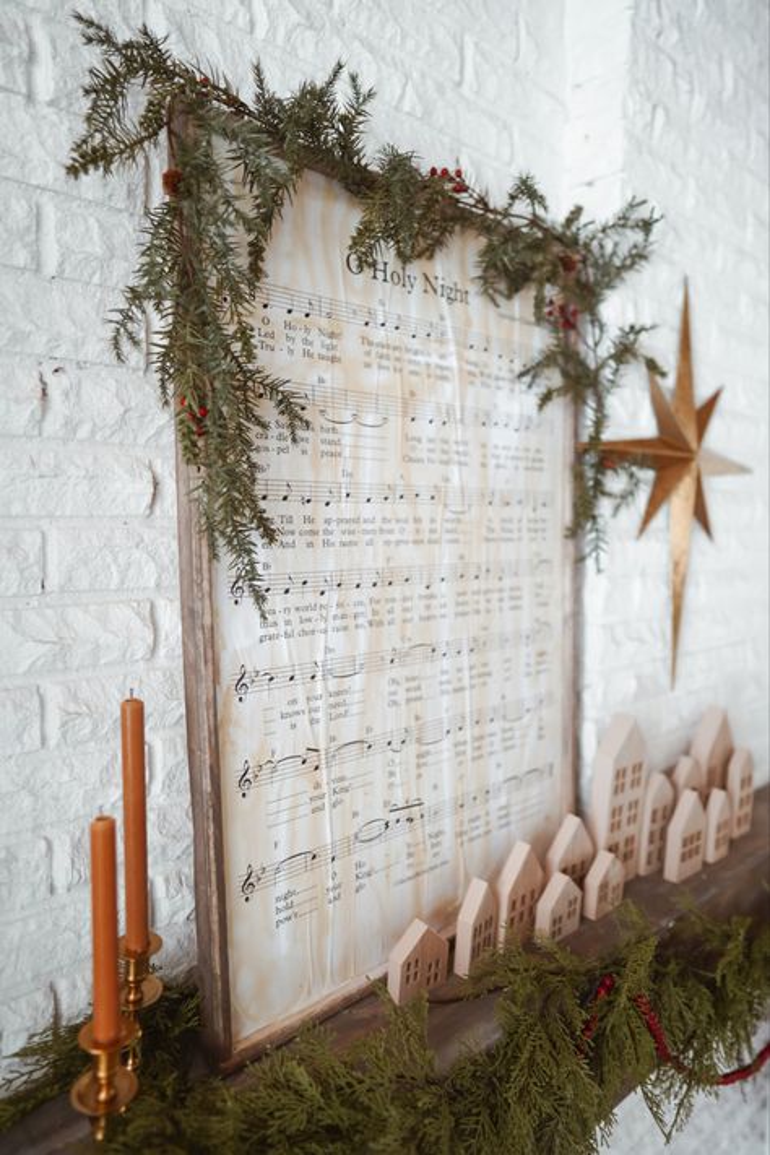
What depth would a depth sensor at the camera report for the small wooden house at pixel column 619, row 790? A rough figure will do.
It's 113 cm away.
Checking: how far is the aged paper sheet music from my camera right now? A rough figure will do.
Its depth is about 95 cm.
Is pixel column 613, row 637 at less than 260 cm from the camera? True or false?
true
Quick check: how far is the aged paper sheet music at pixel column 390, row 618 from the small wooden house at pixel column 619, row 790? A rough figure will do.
~40 cm
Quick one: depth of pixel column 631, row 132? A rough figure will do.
Roughly 116 cm from the viewpoint.
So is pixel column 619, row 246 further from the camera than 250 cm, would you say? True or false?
false
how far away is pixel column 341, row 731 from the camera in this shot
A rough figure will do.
Its depth is about 91 cm.
